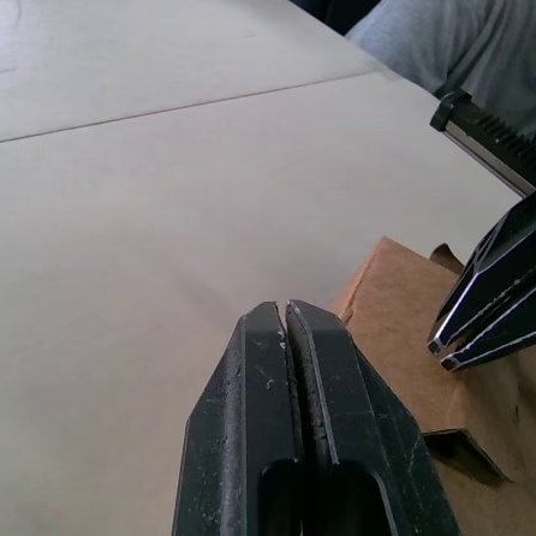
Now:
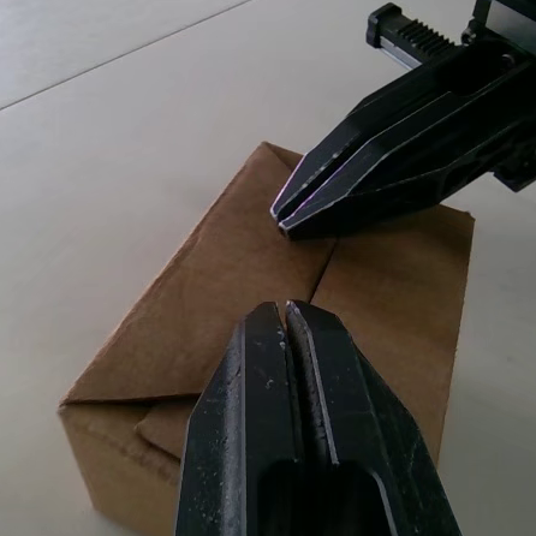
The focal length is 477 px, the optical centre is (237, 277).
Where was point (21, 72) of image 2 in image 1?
[93, 96]
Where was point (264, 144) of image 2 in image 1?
[385, 237]
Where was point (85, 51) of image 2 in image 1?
[155, 92]
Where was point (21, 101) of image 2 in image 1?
[92, 124]
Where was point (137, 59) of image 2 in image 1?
[203, 113]
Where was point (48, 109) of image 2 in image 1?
[120, 140]
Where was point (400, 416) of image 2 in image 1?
on the gripper
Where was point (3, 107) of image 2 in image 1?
[75, 126]
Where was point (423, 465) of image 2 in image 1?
on the gripper
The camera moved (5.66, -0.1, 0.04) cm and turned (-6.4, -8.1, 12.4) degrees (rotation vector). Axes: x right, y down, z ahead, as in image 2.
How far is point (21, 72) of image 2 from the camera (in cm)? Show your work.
Match in image 1: (93, 96)
Lens distortion: small
With the camera's turn undone = (93, 96) rotated by (6.4, 8.1, -12.4) degrees = (118, 70)
Shift in x = 118 - 21 = 97 px
Pixels from centre = 118 - 237 = -119 px
Depth = (focal length * move right - pixels from centre * move ahead) / shift = (477 * 5.66 - (-119) * 0.04) / 97 = (2699.82 - (-4.76)) / 97 = 2704.58 / 97 = 27.9 cm
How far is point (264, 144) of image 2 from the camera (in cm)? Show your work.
Match in image 1: (385, 237)
Lens distortion: small
With the camera's turn undone = (385, 237) rotated by (6.4, 8.1, -12.4) degrees = (447, 138)
Shift in x = 447 - 264 = 183 px
Pixels from centre = 447 - 237 = 210 px
Depth = (focal length * move right - pixels from centre * move ahead) / shift = (477 * 5.66 - 210 * 0.04) / 183 = (2699.82 - 8.4) / 183 = 2691.42 / 183 = 14.7 cm
